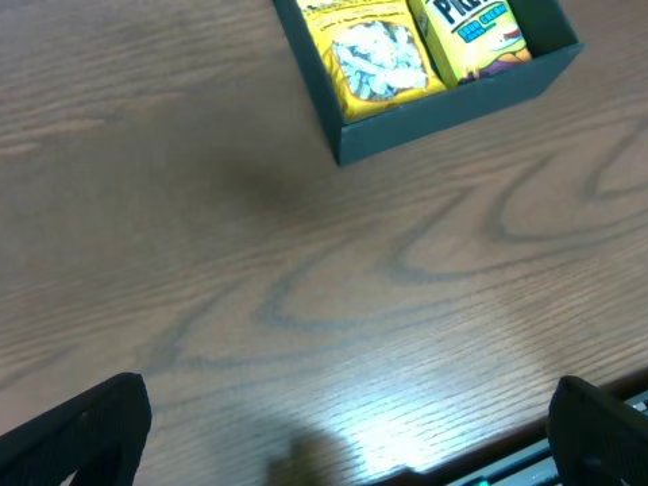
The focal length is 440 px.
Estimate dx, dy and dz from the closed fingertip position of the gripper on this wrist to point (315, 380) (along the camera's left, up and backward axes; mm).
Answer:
(11, -77, -260)

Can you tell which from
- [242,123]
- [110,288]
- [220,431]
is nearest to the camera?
[220,431]

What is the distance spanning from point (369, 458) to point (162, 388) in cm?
17.4

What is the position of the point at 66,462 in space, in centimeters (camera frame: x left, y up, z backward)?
(4.1, -3.5, -7.2)

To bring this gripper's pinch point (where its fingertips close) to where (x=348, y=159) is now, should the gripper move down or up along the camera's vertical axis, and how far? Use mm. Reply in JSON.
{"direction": "up", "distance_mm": 106}

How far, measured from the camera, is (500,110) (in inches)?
15.63

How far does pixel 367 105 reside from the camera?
357 millimetres

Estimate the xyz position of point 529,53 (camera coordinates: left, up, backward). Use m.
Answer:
(-0.184, 0.170, -0.382)

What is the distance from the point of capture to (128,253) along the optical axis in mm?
379

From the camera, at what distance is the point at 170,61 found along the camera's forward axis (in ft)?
1.354

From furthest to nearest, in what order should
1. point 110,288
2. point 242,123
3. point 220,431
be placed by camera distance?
1. point 242,123
2. point 110,288
3. point 220,431

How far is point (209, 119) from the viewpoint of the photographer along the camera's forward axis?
0.401 m

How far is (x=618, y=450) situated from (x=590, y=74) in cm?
43.5

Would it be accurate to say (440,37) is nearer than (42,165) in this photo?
Yes

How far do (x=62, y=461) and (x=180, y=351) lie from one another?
30.6cm

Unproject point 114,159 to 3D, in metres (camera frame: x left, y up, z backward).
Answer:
(0.185, 0.074, -0.396)

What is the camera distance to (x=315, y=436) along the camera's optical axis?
347mm

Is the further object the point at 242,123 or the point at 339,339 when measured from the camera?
the point at 242,123

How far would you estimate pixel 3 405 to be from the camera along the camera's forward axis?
358 mm

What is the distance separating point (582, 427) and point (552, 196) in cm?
34.5

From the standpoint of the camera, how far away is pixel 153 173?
1.287 ft

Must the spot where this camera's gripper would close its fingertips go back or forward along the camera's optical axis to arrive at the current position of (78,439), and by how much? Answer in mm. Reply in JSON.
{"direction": "back", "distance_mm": 21}

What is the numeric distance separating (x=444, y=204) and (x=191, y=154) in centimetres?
22.9

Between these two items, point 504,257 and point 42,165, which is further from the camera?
point 42,165

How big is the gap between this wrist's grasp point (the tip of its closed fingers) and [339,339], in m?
0.270

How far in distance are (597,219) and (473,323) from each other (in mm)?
147

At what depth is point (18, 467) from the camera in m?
0.062
